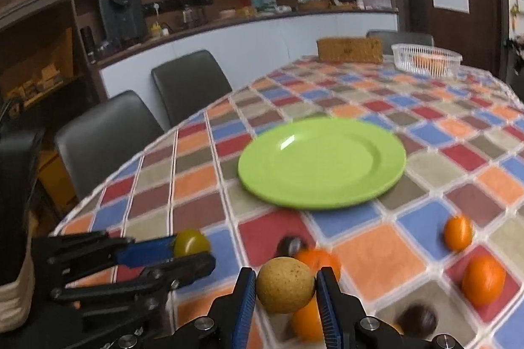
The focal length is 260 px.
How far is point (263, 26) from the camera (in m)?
1.520
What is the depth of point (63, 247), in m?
0.119
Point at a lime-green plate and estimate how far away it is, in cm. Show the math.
Pixel: (323, 162)
Endpoints: (238, 163), (405, 163)
Size in pixels = 405 - 238 = 167 px
Physical size ≈ 21.3 cm
Distance from the camera = focal length × physical size / size in pixels = 260 × 21.3 / 167 = 33.2 cm
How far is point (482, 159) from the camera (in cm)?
30.9
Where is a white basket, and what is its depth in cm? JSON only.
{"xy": [412, 59], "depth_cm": 66.9}
